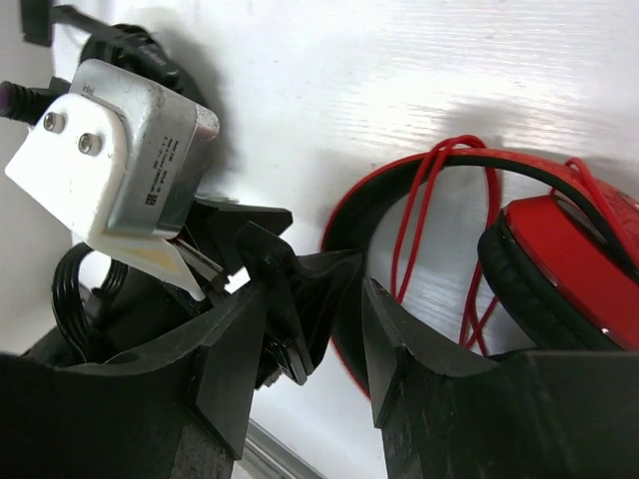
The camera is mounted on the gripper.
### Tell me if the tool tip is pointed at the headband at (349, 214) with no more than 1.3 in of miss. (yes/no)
No

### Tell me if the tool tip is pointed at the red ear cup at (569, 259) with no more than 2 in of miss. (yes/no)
No

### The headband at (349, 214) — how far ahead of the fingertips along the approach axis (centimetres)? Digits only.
8.7

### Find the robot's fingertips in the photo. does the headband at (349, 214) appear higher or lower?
Higher

